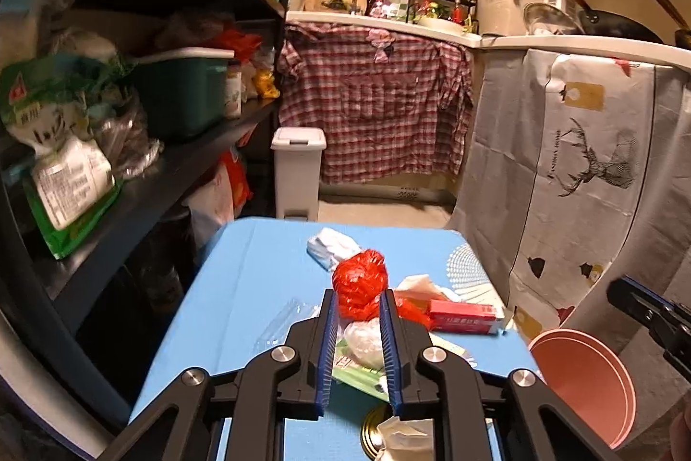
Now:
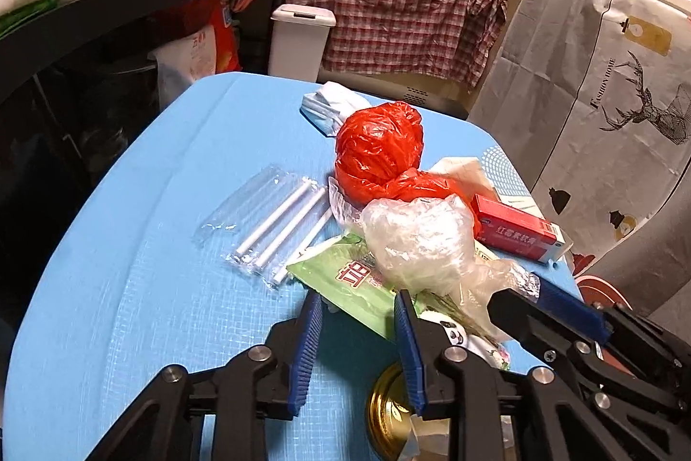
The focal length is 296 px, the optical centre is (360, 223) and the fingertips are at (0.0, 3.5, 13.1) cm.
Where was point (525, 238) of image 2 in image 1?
[470, 321]
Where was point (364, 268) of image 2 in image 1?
[348, 358]
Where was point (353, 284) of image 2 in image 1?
[342, 367]
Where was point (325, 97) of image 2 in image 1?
[323, 242]
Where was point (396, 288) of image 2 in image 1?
[367, 366]
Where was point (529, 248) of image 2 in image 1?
[476, 327]
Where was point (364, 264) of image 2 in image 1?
[348, 356]
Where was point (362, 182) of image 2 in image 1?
[349, 309]
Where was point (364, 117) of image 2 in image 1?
[346, 266]
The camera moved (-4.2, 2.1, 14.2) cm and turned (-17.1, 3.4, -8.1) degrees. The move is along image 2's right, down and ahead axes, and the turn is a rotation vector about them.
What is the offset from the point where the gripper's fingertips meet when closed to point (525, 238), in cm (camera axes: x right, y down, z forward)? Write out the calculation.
Same point in image 1: (470, 321)
Lens distortion: too large to triangulate
Estimated depth ≈ 24.4 cm
Right of the camera ≈ 15.3 cm
Down from the camera ≈ 1.4 cm
From the fingertips = (right, down, depth) − fingertips = (15.3, 1.4, 24.4) − (0.0, 3.5, 13.1) = (15.3, -2.1, 11.3) cm
Would closing now pinch that exact spot? no
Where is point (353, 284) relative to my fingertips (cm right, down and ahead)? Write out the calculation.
Same point in image 1: (342, 367)
Lens distortion: too large to triangulate
Estimated depth ≈ 13.1 cm
Right of the camera = (x − centre x) × depth / focal length = (353 − 360) × 13.1 / 296 = -0.3 cm
Down from the camera = (y − centre y) × depth / focal length = (284 − 223) × 13.1 / 296 = 2.7 cm
From the fingertips = (right, down, depth) − fingertips = (-0.3, 2.7, 13.1) − (0.0, 3.5, 13.1) = (-0.3, -0.8, 0.0) cm
Would closing now pinch that exact spot? yes
